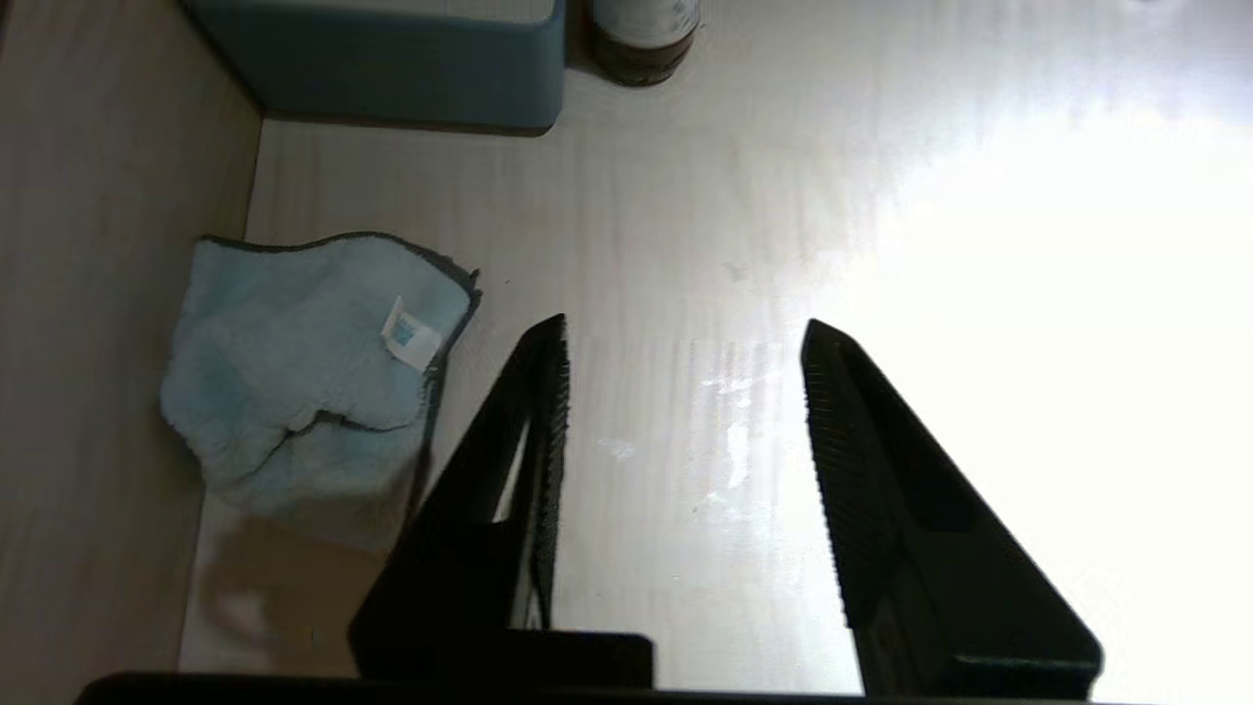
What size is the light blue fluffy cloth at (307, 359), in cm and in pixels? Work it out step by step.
Real size: about 14.3 cm
Edge pixels: (256, 514), (350, 233)
Size in pixels = sqrt((350 - 256)^2 + (514 - 233)^2) = 296 px
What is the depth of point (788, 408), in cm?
34.7
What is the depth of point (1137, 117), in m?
0.415
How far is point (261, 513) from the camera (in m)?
0.305
